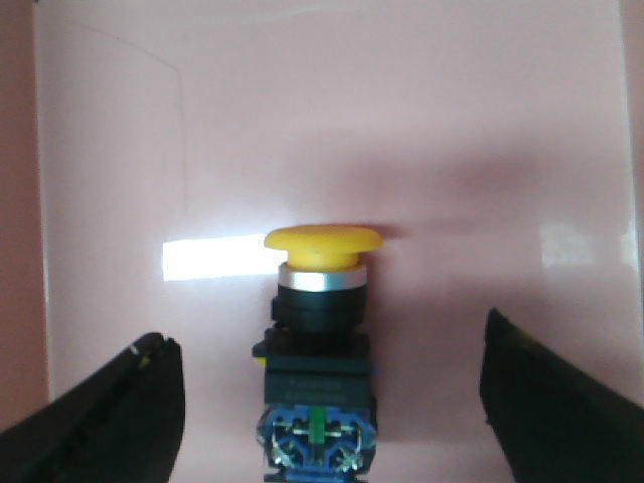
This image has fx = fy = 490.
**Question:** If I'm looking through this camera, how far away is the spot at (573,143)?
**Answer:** 17.7 cm.

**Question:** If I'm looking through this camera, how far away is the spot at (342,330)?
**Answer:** 15.2 cm.

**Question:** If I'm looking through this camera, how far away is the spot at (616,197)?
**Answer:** 17.5 cm.

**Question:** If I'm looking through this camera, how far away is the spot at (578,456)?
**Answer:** 7.6 cm.

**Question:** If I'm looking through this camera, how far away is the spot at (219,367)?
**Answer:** 18.8 cm.

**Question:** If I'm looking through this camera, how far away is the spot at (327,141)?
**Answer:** 18.5 cm.

